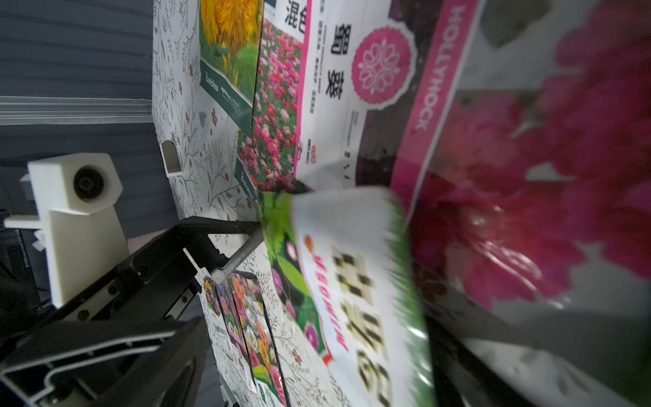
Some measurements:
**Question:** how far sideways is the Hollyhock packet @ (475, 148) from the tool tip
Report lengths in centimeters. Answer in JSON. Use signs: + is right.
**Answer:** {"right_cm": 4.7}

